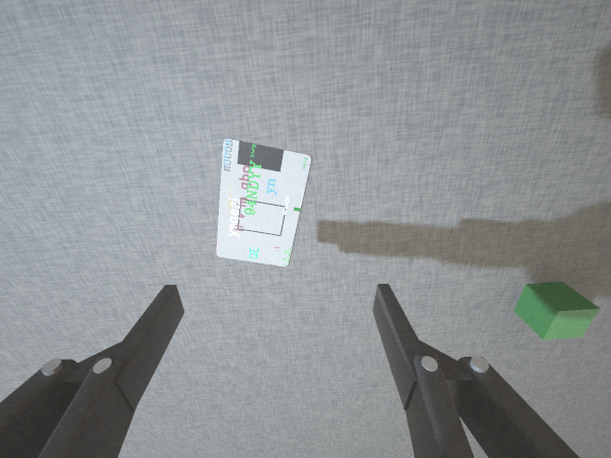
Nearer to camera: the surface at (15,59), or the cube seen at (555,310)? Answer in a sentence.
In the comparison between the surface at (15,59) and the cube seen at (555,310), the closer to the camera is the surface at (15,59).
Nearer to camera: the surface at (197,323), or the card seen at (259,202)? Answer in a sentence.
In the comparison between the surface at (197,323) and the card seen at (259,202), the closer to the camera is the card seen at (259,202).
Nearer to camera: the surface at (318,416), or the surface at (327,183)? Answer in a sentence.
In the comparison between the surface at (318,416) and the surface at (327,183), the closer to the camera is the surface at (327,183).
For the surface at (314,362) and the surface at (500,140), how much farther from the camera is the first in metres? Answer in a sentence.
The additional distance from the camera to the surface at (314,362), beyond the surface at (500,140), is 0.093 meters.
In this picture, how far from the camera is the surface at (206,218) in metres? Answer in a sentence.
Judging by eye, the surface at (206,218) is 0.181 meters from the camera.
